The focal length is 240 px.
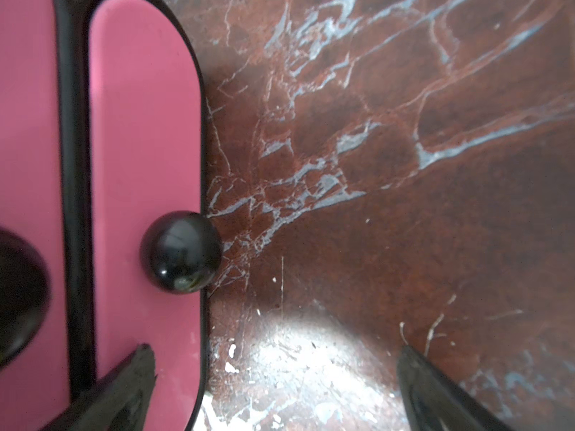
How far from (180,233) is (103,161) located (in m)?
0.033

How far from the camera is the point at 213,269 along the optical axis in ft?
0.307

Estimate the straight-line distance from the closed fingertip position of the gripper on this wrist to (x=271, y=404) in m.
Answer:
0.046

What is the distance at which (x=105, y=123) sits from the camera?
0.076 m

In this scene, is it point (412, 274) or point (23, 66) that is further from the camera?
point (412, 274)

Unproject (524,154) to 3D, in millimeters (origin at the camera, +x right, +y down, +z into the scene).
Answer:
(77, -18, 84)

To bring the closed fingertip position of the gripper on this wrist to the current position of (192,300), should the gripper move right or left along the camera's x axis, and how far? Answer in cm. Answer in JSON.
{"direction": "left", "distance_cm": 4.0}

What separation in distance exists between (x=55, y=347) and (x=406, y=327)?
0.387 ft

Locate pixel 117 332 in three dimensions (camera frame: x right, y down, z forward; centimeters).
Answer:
(-6.0, 3.8, 8.1)

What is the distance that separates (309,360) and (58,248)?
10.4 cm

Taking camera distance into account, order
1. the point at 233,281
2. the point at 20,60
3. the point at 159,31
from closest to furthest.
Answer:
the point at 20,60 < the point at 159,31 < the point at 233,281

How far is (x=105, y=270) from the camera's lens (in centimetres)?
7.6

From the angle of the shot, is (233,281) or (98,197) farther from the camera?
(233,281)

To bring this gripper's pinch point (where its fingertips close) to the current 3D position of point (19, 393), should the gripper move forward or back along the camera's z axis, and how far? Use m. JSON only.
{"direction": "back", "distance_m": 0.037}

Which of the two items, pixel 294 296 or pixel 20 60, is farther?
pixel 294 296

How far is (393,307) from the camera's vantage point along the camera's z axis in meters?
0.100

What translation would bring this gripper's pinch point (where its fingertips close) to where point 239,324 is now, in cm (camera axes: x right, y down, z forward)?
(-2.0, 0.2, 3.1)

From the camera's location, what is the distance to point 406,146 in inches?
3.79

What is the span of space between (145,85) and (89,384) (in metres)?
0.099

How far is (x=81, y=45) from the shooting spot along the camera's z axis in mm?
71

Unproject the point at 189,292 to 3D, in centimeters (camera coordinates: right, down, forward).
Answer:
(-3.8, 2.8, 9.1)

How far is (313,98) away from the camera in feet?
0.355

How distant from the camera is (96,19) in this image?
0.074 meters

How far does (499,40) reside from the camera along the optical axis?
0.281ft

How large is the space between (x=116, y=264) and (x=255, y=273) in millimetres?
61

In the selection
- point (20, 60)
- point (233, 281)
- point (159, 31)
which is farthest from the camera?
point (233, 281)

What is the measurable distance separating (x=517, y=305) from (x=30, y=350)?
0.485 ft
